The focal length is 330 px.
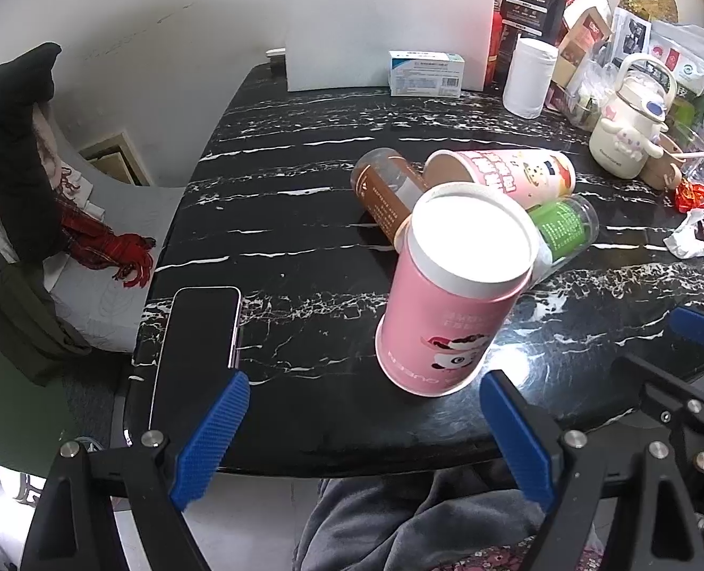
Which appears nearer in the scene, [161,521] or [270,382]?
[161,521]

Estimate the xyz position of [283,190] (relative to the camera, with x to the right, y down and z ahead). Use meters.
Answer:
(-0.078, -0.107, 0.355)

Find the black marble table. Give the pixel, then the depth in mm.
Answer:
[286, 214], 335 mm

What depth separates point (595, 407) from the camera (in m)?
0.21

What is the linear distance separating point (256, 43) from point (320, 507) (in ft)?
2.99

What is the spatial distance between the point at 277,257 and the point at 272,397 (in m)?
0.13

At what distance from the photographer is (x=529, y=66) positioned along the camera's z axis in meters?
0.36

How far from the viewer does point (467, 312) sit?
137 mm

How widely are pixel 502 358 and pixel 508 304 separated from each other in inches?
4.91

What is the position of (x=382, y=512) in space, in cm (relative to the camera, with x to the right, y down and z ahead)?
(3.5, 29.1, 34.2)

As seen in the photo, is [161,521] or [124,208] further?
[124,208]

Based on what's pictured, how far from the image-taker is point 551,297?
0.26m

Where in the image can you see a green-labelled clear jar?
[562,224]

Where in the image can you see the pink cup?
[454, 304]

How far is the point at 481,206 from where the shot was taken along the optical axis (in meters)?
0.14

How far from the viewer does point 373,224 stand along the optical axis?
32.0 cm

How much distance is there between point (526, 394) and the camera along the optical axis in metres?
0.22

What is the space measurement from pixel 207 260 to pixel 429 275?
0.828 feet

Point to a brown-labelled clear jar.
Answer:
[384,192]

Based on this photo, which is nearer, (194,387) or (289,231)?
(194,387)

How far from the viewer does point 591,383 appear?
0.22 metres

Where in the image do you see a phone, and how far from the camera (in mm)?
(196,341), 254 mm
